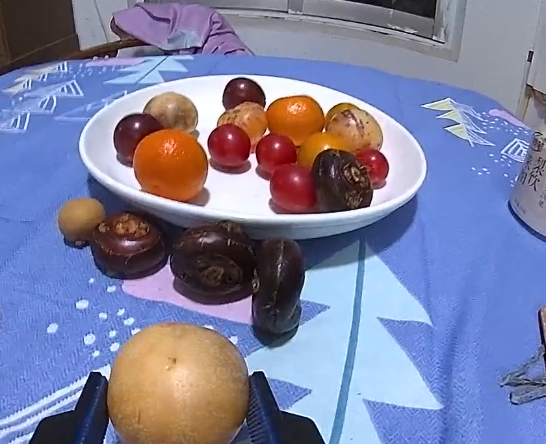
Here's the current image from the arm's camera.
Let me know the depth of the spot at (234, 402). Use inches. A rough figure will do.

approximately 4 inches

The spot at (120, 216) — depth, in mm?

approximately 212 millimetres

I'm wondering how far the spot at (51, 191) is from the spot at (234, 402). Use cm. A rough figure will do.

approximately 23 centimetres

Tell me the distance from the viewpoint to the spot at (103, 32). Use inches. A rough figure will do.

approximately 51 inches

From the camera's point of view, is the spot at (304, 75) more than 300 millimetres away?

yes

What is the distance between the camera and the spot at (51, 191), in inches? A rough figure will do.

approximately 10 inches

